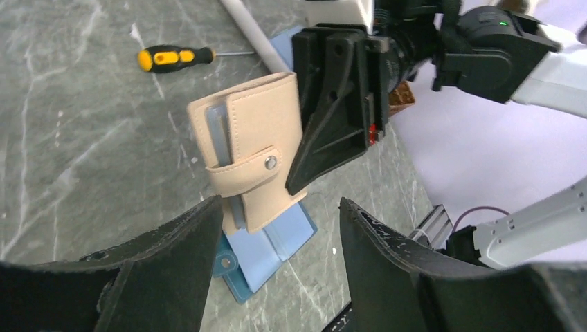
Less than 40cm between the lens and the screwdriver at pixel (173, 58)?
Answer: yes
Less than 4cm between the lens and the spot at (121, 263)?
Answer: no
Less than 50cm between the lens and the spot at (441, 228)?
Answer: no
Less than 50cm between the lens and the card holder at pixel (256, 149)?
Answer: yes
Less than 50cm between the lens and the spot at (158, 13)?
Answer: yes
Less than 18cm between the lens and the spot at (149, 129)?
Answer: no
